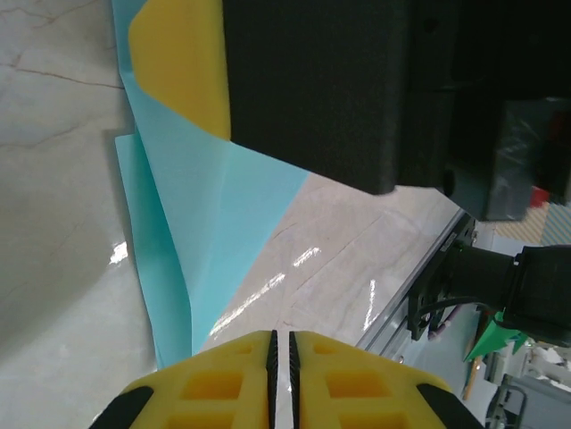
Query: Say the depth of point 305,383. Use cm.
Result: Point 305,383 sits about 6.3 cm away.
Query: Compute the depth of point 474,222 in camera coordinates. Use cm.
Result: It's 47.0 cm away.
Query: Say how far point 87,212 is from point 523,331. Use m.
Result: Just about 0.389 m.
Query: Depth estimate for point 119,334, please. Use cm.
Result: 11.2 cm or so.
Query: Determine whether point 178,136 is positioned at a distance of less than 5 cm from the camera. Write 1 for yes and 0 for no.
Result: 0
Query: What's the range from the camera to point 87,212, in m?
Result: Its depth is about 0.097 m.
